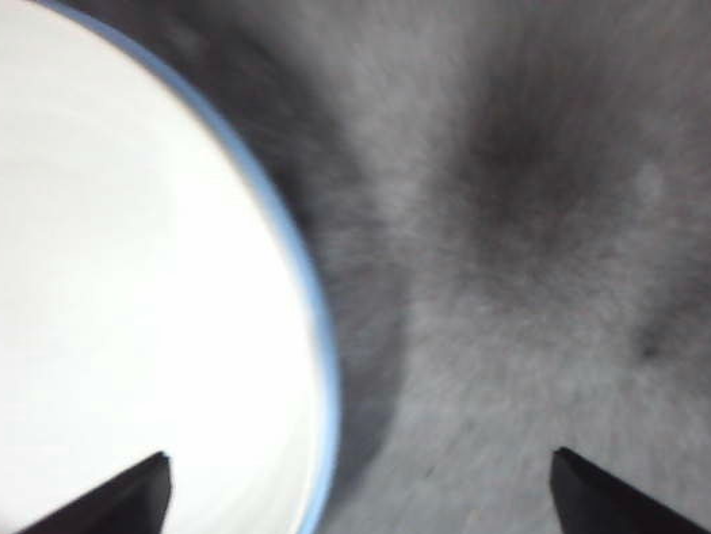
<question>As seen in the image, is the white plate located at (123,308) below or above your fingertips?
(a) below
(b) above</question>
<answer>b</answer>
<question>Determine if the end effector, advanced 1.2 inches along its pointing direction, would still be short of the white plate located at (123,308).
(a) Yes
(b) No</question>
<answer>a</answer>
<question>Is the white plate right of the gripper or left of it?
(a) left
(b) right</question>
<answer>a</answer>
